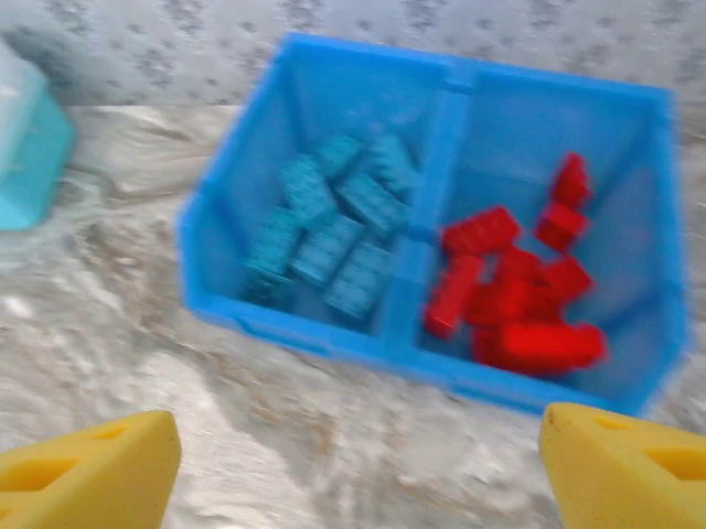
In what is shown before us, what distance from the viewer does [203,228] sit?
291mm

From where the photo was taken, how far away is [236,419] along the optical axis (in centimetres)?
32.1

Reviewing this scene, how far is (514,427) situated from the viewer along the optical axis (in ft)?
1.022

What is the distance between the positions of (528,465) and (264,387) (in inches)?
7.87

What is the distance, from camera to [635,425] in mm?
77

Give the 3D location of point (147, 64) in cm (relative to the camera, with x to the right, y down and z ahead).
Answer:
(-22.5, -21.8, 46.3)

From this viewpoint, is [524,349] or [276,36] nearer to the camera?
[524,349]

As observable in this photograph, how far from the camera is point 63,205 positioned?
0.425 m

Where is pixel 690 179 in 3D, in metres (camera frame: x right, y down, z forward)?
(0.326, -0.084, 0.414)

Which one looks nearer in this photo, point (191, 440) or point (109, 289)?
point (191, 440)

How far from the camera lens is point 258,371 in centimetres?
33.8

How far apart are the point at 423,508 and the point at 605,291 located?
0.204 metres

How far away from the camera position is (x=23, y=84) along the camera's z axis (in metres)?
0.389

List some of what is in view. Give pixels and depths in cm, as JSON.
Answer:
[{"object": "bright blue tray", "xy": [287, 320], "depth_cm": 29.9}, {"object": "red legos", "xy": [513, 292], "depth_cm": 31.5}, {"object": "light blue legos", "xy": [331, 226], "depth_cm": 37.4}]

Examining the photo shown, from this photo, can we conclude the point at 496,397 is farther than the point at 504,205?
No

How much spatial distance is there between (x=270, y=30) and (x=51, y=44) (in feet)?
0.768

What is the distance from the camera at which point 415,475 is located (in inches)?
11.76

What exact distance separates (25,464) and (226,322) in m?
0.244
